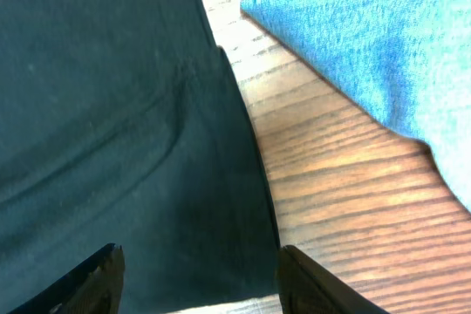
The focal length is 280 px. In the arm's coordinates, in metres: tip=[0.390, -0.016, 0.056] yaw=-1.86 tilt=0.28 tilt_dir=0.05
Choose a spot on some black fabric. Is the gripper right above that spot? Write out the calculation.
Black fabric: pixel (90, 148)
Spot straight below the gripper: (210, 200)
Offset right in the picture: about -0.069 m
Offset up in the picture: about 0.028 m
Picture right, in the arm's axes = (cos(yaw), sin(yaw)) = (cos(-1.86), sin(-1.86)) = (-0.285, -0.958)
Picture up, in the arm's axes = (-sin(yaw), cos(yaw)) = (0.958, -0.285)
Move = offset right * picture right + offset up * picture up = -0.069 * (-0.285, -0.958) + 0.028 * (0.958, -0.285) = (0.046, 0.058) m
Target = tip + move = (0.390, -0.016) + (0.046, 0.058) = (0.436, 0.042) m
Distance to move = sqrt(0.046^2 + 0.058^2) = 0.074 m
Lined up (within 0.02 m)? 0.074 >= 0.02, so no
